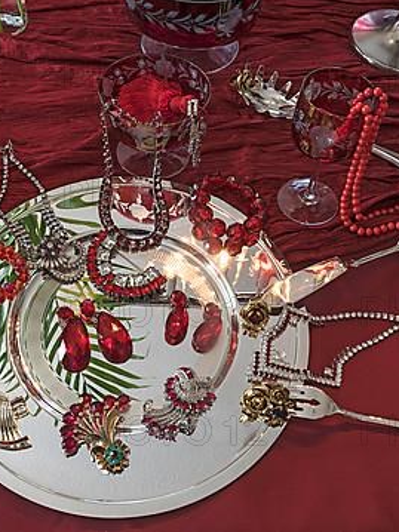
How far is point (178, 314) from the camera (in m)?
0.630
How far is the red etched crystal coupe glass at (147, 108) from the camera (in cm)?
75.5
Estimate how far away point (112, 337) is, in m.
0.619
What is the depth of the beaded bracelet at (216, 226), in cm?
70.2
